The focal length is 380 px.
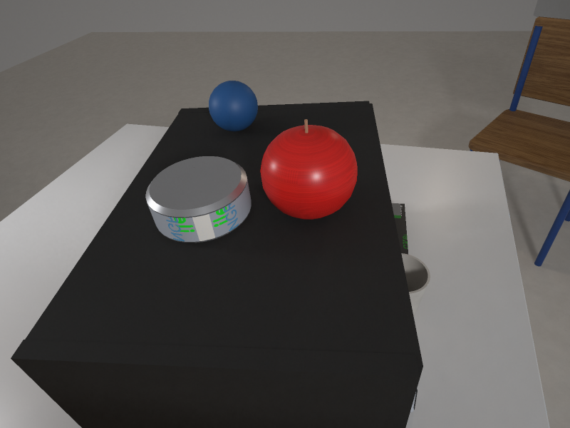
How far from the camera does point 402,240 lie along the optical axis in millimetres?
653

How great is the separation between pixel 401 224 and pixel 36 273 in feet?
2.237

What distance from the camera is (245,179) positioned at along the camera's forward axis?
1.052ft

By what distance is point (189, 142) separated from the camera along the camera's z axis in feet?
1.465

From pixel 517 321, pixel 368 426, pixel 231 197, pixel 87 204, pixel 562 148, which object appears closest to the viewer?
pixel 368 426

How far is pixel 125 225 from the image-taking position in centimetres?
33.8

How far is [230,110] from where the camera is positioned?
0.419m

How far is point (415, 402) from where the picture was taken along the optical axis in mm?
473

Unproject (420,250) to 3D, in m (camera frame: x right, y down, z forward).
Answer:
(0.242, 0.065, 0.682)

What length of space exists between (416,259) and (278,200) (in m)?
0.311

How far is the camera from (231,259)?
295 millimetres

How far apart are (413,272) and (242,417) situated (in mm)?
353

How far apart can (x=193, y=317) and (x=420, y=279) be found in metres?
0.375

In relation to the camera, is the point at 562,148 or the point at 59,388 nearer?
the point at 59,388

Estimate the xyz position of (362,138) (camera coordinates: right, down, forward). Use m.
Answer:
(0.085, -0.083, 0.421)

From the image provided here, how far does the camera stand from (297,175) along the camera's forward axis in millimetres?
276

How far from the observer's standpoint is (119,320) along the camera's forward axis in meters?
0.260

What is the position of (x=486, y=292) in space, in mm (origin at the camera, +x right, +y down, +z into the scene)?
(318, 124, 602)

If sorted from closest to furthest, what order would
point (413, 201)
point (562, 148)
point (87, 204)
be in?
point (413, 201), point (87, 204), point (562, 148)

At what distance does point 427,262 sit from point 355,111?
1.061 ft

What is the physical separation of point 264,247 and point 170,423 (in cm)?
14.9

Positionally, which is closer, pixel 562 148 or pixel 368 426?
pixel 368 426

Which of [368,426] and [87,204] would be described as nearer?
[368,426]
